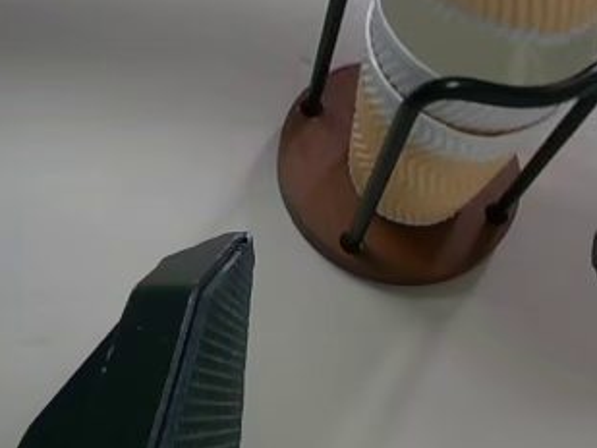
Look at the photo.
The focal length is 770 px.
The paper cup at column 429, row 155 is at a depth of 241 millimeters.
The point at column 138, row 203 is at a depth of 313 millimeters.
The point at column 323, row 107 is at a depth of 329 millimeters.
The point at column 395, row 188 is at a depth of 274 millimeters.
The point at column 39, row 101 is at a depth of 324 millimeters.
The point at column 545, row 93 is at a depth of 201 millimeters.
